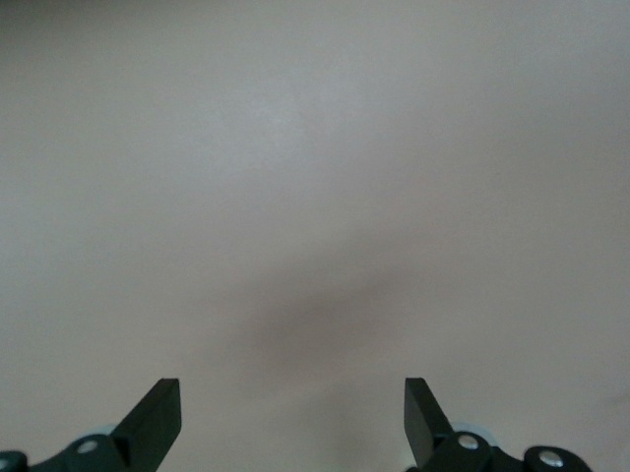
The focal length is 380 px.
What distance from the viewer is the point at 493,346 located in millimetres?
622

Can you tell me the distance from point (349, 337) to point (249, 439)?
0.794 feet

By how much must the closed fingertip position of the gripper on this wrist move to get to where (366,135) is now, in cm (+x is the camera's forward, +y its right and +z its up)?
(39.0, 8.1, 21.5)

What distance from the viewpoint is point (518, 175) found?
57.4 cm

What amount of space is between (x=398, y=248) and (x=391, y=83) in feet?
0.79

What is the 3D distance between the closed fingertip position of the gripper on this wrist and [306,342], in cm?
45.8

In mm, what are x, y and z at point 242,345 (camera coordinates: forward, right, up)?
(606, -120, -168)

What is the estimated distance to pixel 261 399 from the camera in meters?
0.62

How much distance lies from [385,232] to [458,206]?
118 millimetres

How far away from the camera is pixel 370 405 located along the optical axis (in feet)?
2.07

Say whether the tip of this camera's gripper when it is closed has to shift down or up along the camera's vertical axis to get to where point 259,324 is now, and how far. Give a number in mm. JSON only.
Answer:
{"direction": "down", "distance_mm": 70}

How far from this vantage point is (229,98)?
0.54 meters

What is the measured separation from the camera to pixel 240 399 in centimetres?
61.9

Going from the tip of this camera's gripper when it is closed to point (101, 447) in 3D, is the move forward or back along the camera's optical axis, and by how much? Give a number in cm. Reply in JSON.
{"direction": "back", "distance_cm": 6.3}

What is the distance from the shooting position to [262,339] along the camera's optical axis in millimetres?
607

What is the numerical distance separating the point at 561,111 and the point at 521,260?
228 mm

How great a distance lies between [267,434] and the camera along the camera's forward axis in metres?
0.63

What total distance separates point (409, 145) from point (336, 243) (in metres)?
0.18

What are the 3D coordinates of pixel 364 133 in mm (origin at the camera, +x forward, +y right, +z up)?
(554, 68, 156)

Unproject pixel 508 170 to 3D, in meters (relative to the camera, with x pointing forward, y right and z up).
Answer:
(0.572, 0.287, 0.105)

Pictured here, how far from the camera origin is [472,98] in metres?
0.55

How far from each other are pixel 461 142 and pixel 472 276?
0.21 metres
